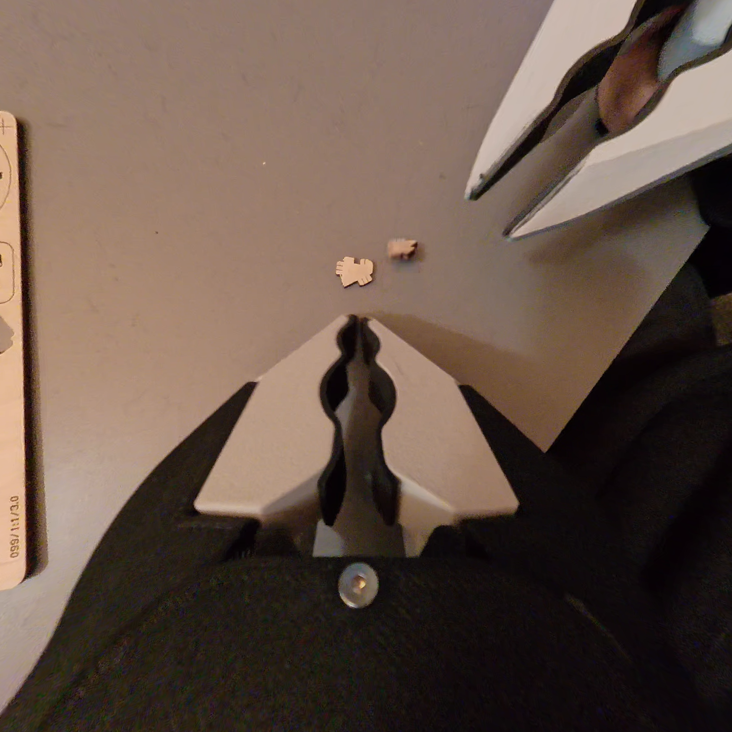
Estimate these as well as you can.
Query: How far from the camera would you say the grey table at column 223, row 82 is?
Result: 157 mm.
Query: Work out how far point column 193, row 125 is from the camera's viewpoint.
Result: 152 mm.
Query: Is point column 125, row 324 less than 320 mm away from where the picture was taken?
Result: Yes.
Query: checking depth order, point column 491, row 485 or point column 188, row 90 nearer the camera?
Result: Point column 491, row 485.
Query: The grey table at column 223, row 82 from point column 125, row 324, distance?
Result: 124 mm.
